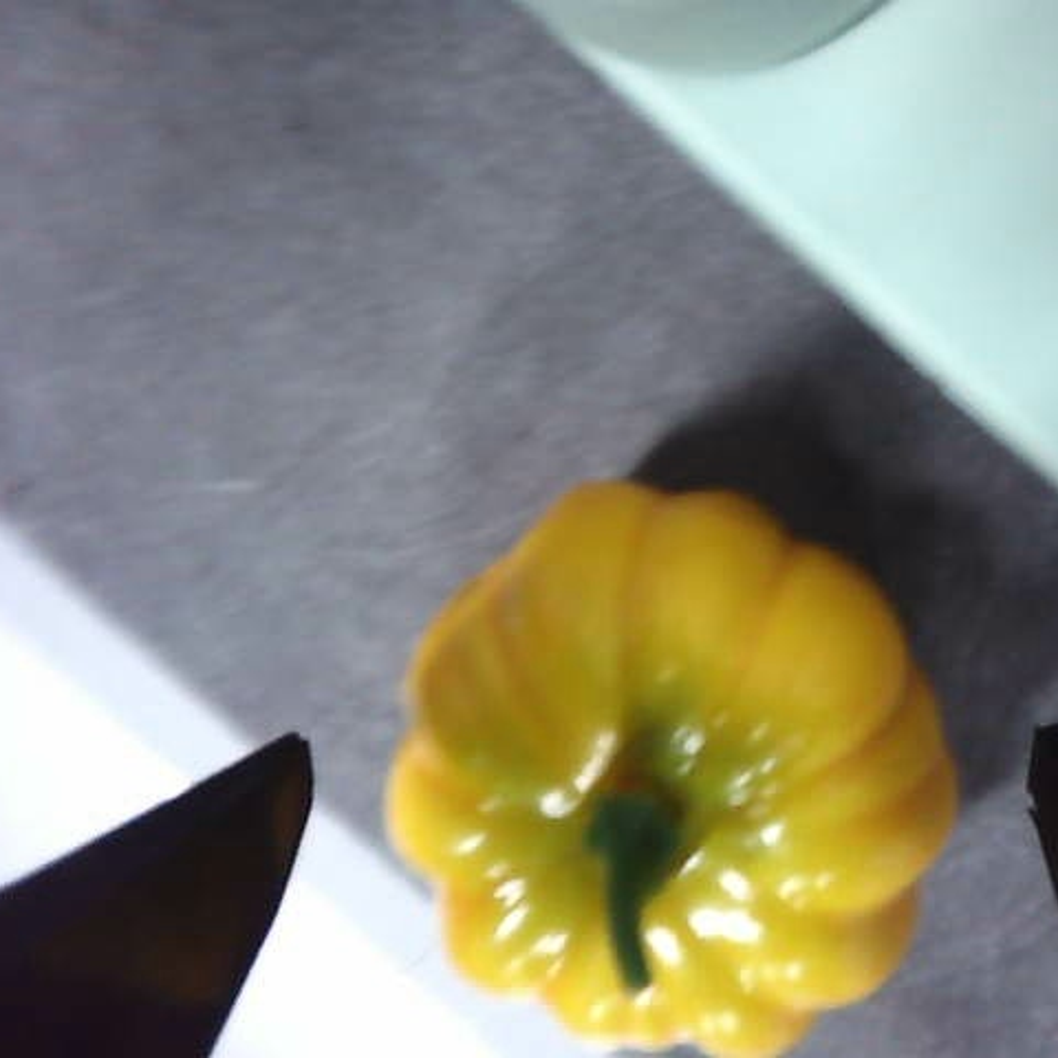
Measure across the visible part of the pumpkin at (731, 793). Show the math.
True size ≈ 7.5 cm
Endpoints: (410, 674), (929, 867)
Apparent size = √((929 − 410)² + (867 − 674)²) = 554 px
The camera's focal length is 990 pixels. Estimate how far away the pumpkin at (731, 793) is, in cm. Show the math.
Distance from the camera = focal length × true size / apparent size = 990 × 7.5 / 554 = 13.4 cm
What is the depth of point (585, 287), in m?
0.166
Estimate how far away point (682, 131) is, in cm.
10.8
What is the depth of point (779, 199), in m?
0.106
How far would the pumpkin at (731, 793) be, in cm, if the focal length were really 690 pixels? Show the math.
Distance from the camera = focal length × true size / apparent size = 690 × 7.5 / 554 = 9.3 cm
